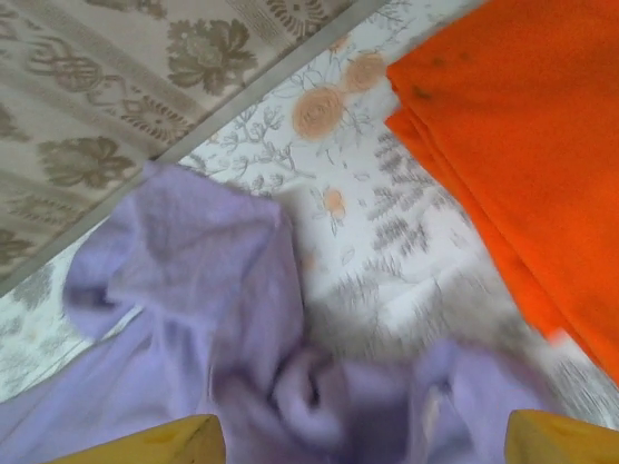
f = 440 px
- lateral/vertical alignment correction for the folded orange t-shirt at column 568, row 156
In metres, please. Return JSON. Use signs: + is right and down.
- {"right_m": 0.100, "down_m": -0.032}
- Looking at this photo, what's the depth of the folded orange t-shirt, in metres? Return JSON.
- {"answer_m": 0.208}
